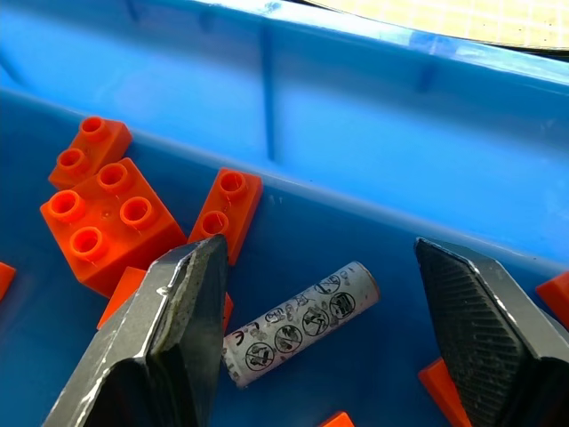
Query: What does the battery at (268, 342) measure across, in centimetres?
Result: Approximately 1.3 cm
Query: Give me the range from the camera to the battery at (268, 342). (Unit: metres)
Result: Approximately 0.095 m
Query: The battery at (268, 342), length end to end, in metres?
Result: Approximately 0.047 m
